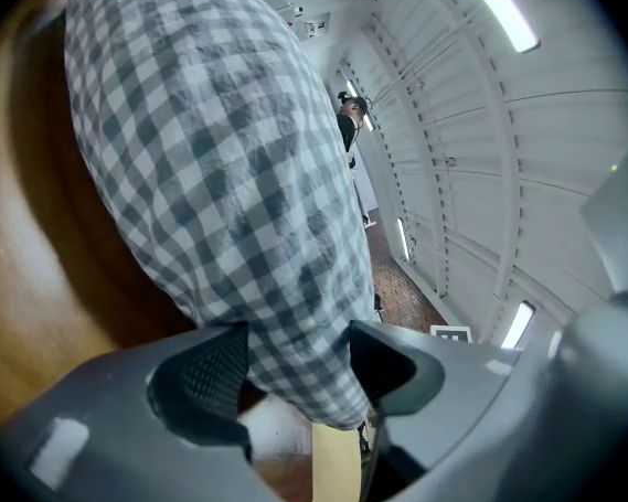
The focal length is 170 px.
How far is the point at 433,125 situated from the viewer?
1818 millimetres

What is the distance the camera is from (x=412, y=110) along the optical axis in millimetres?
1896

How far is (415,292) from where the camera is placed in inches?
147.72

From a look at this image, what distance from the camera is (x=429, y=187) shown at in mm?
2447

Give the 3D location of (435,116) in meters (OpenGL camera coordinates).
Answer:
(1.748, 1.866, -1.678)

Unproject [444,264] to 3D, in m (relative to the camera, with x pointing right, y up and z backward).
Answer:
(2.768, -0.306, -3.117)

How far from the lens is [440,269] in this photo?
318.0 centimetres

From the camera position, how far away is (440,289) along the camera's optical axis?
3.38 metres

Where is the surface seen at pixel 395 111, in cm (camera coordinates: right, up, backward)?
(150.3, 246.7, -232.0)

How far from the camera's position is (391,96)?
84.49 inches

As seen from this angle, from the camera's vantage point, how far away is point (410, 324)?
313.7 centimetres

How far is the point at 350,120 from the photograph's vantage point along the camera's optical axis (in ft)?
3.31
